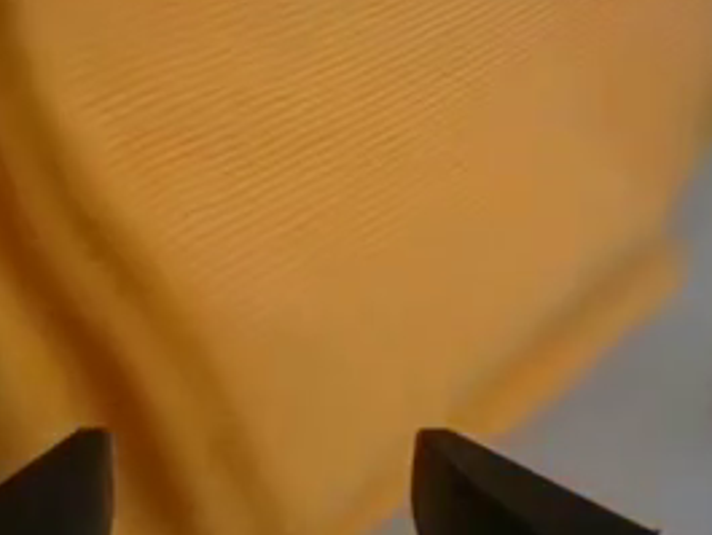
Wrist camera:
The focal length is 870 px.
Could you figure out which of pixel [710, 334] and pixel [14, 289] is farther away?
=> pixel [710, 334]
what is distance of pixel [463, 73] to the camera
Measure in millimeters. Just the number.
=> 177
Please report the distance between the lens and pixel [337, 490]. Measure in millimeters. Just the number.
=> 151
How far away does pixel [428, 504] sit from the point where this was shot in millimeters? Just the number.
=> 101
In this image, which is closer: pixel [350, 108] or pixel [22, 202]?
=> pixel [22, 202]
